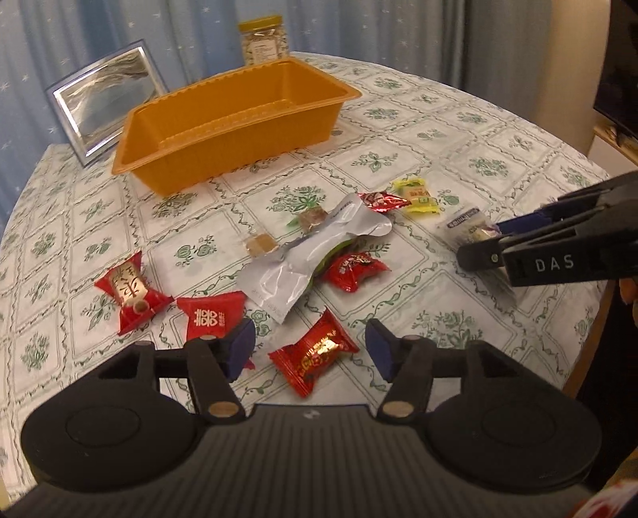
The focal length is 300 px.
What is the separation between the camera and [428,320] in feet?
0.584

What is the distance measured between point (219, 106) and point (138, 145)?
0.482ft

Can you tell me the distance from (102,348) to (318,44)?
3.462ft

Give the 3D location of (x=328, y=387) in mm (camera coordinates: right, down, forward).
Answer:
(10, 77, 158)

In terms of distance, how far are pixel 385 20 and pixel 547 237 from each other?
1.222 metres

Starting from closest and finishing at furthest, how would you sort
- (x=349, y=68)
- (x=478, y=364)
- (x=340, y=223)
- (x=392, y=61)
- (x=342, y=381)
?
(x=478, y=364) → (x=342, y=381) → (x=340, y=223) → (x=349, y=68) → (x=392, y=61)

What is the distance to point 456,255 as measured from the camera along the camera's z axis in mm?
209

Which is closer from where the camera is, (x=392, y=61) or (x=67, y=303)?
(x=67, y=303)

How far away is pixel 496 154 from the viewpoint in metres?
0.295

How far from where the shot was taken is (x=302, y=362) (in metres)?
0.156

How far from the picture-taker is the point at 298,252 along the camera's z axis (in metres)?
0.203

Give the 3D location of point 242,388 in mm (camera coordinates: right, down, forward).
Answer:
(-41, 82, 162)

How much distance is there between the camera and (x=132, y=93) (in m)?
0.415

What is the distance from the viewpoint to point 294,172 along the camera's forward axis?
0.300 metres

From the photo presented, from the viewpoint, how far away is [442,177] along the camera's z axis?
27.2 centimetres

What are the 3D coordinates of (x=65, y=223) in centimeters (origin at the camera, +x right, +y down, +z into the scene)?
(-32.9, -3.8, 29.8)

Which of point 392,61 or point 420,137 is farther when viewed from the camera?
point 392,61

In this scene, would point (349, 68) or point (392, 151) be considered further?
point (349, 68)

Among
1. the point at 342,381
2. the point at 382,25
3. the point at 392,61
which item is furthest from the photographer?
the point at 392,61

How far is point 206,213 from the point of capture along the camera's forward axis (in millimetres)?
272

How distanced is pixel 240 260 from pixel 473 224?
0.591 ft

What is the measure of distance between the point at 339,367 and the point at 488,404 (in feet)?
0.390

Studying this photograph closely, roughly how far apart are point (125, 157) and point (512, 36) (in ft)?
4.532
